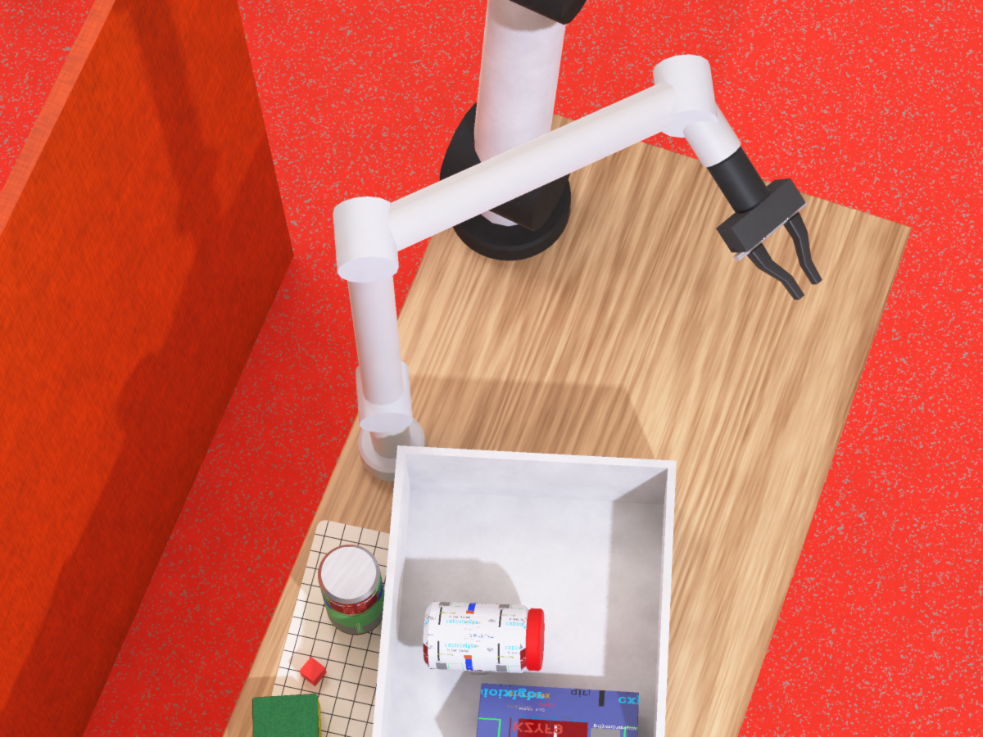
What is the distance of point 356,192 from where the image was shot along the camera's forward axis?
3855 mm

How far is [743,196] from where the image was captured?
257.0 centimetres

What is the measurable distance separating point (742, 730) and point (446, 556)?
0.81 metres

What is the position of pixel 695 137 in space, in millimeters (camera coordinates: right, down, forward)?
(200, -227, 2554)

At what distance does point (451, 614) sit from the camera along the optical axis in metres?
2.75

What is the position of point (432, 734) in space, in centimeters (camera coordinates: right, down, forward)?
(-6.3, 39.4, 280.0)

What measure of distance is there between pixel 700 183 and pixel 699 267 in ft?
0.35

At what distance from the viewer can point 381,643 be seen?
2.72 m

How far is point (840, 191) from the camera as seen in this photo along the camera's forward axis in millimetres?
3836

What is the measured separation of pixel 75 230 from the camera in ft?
9.34

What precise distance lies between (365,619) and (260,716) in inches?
5.99

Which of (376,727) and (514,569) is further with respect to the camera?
(514,569)

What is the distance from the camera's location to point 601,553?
113.13 inches

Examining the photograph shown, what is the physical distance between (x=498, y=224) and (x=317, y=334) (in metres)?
0.82

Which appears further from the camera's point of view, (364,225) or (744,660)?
(744,660)

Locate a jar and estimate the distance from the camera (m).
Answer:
(483, 637), 2.734 m

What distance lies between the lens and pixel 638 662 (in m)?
2.83

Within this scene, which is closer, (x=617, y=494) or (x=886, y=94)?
(x=617, y=494)
